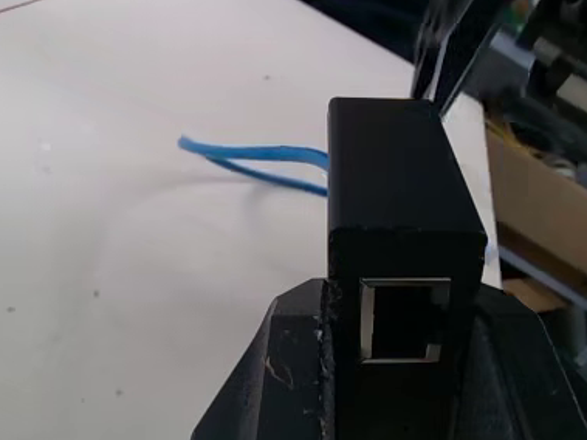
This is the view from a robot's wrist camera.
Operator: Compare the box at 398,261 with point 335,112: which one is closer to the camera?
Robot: The box at 398,261.
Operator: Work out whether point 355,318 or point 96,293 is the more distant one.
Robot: Point 96,293.
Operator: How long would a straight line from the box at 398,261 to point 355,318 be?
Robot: 1.0 cm.
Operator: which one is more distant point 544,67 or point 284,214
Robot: Point 284,214.
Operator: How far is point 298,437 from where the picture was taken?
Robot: 6.1 cm.
